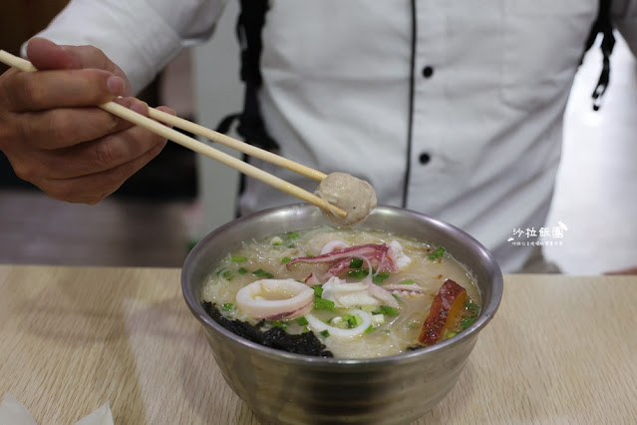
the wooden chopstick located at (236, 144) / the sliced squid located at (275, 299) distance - 93 millimetres.
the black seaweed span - 74 millimetres.
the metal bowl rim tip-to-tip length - 165 millimetres.
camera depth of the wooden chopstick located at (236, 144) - 527 millimetres.
